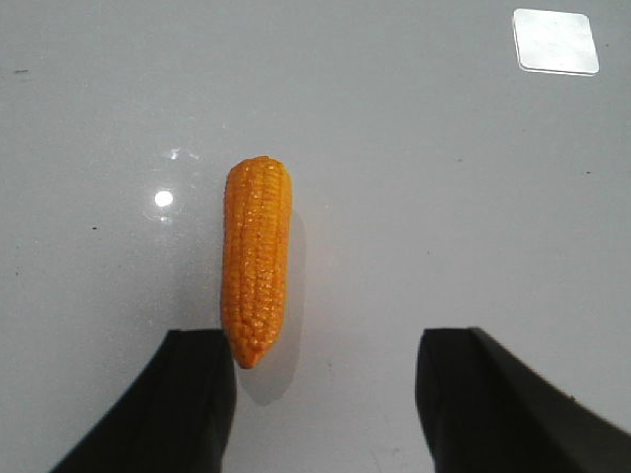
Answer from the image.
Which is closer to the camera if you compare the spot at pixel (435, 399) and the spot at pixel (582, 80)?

the spot at pixel (435, 399)

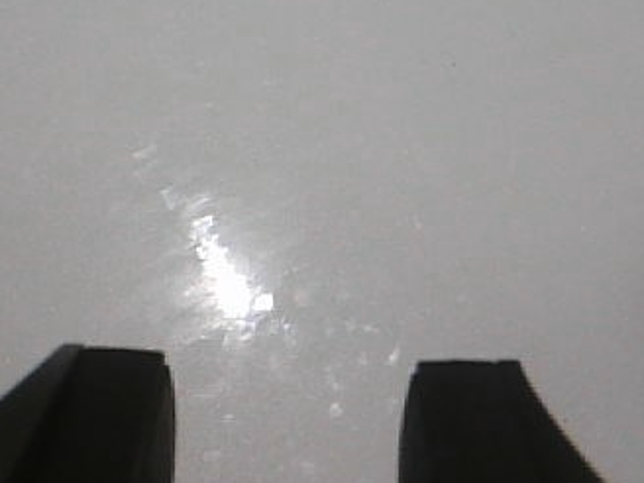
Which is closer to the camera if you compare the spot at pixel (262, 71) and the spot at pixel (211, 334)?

the spot at pixel (211, 334)

